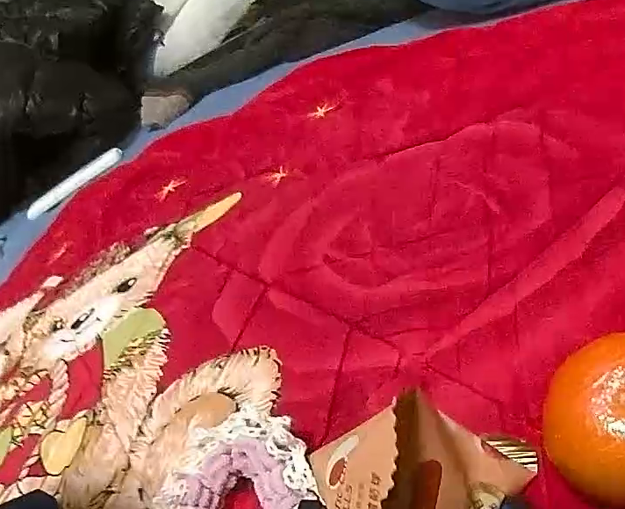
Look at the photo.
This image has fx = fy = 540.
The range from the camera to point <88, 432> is 8 inches.
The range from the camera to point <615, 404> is 4 inches.
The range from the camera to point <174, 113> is 31 inches.
